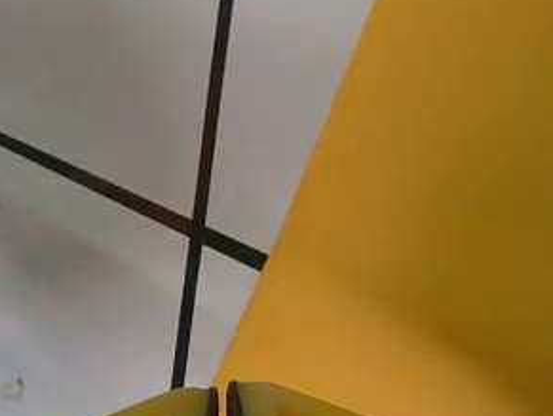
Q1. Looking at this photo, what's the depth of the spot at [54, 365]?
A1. 19.8cm

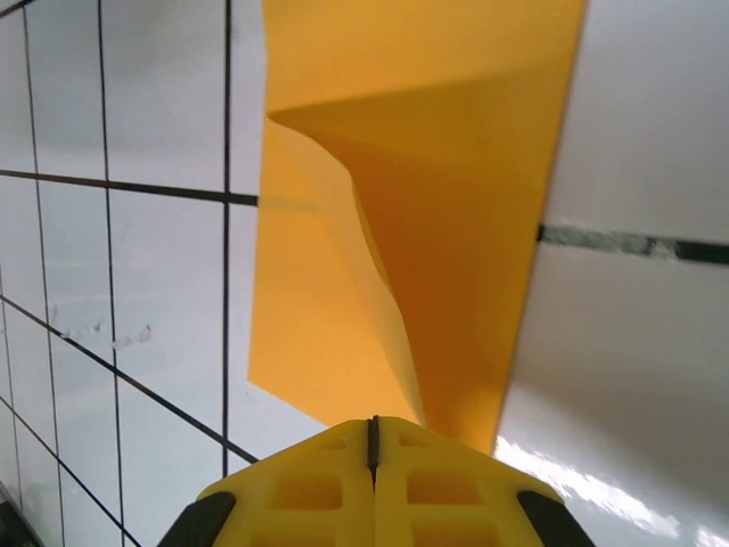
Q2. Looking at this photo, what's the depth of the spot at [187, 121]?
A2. 17.6cm

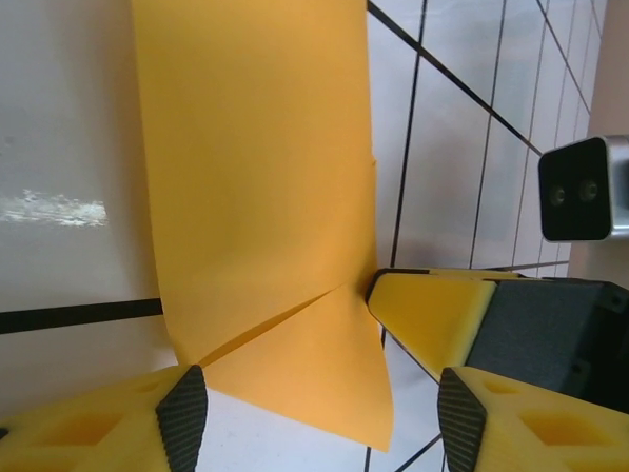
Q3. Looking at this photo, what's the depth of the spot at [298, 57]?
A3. 11.5cm

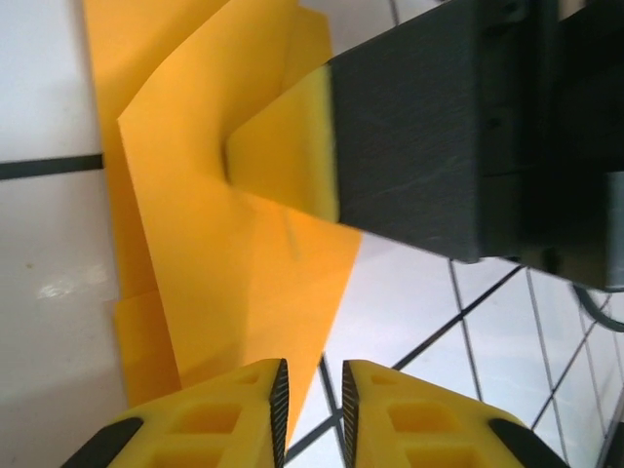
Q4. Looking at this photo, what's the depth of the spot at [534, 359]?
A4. 26.3cm

